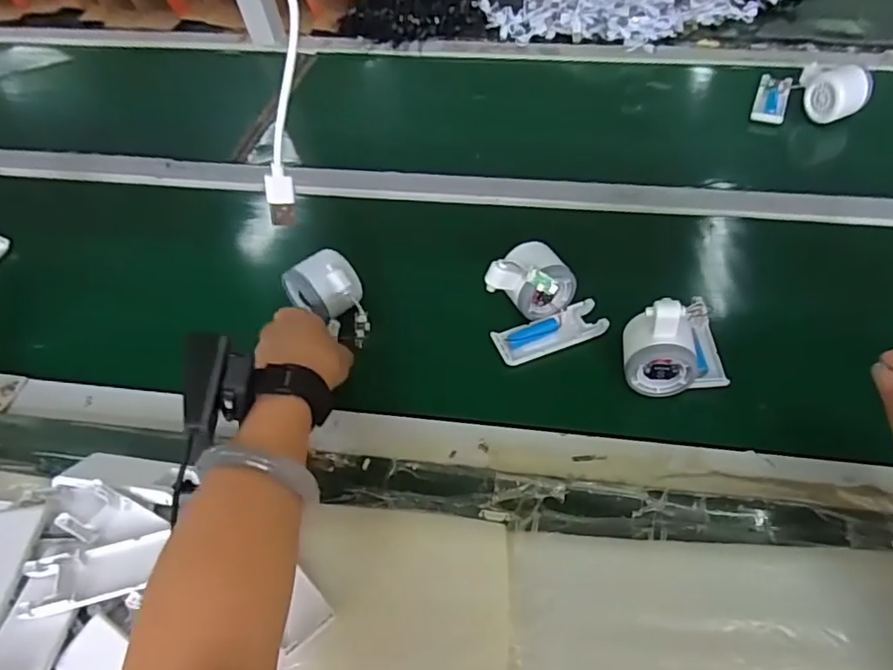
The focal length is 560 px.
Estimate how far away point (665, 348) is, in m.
0.445
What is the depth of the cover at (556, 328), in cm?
52.8
